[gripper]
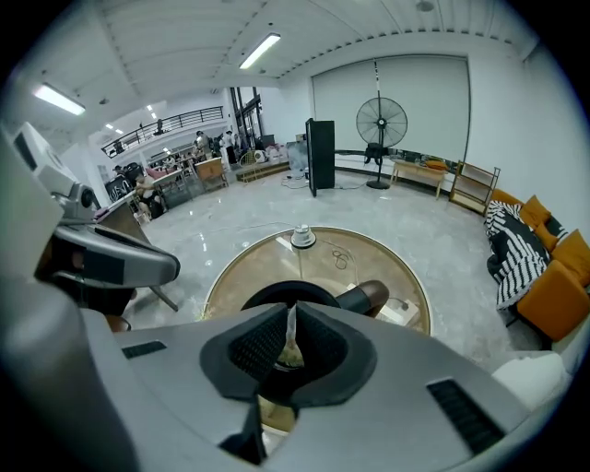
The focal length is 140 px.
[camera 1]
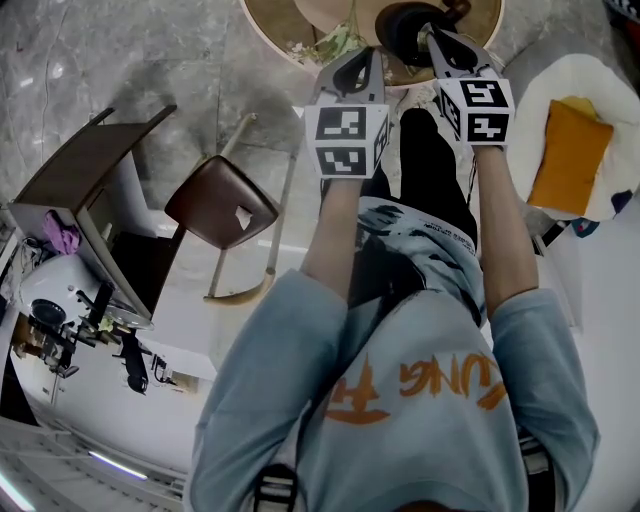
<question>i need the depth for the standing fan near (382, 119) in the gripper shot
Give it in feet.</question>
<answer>About 4.8 feet.</answer>
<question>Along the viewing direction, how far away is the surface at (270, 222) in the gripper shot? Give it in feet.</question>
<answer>About 4.9 feet.</answer>
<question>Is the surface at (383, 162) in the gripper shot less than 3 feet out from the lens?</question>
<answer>No.</answer>
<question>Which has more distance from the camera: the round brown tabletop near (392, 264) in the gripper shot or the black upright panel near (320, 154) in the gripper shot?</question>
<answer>The black upright panel.</answer>
